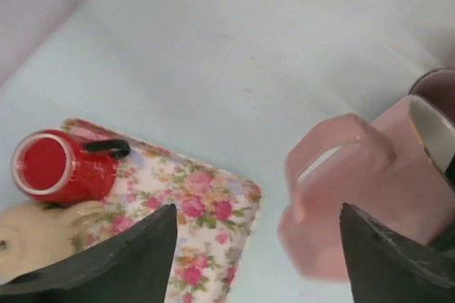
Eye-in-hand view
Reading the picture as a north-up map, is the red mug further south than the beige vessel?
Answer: no
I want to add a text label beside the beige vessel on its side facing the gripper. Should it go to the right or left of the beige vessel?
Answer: right
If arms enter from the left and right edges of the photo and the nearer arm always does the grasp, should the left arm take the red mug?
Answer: yes
